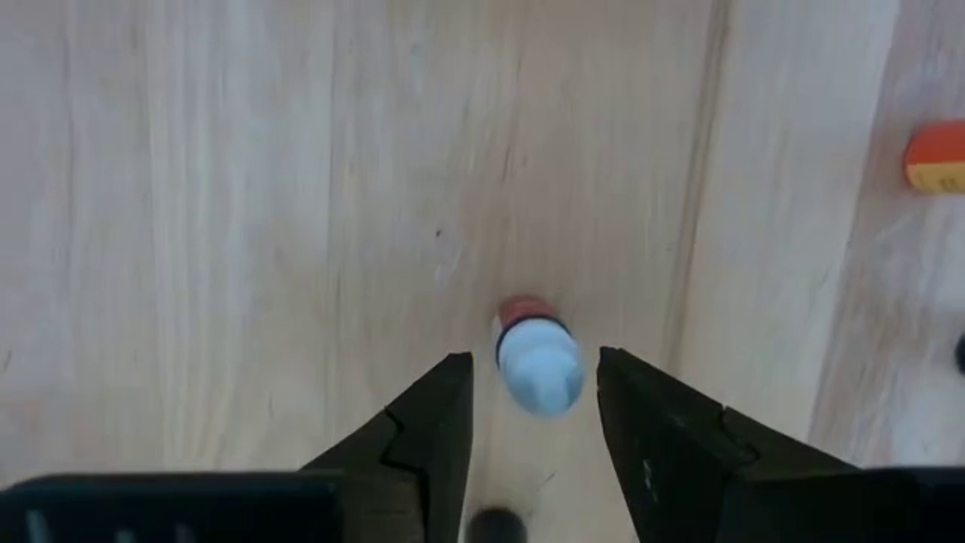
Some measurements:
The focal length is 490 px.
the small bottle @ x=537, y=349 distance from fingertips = 0.7 cm.
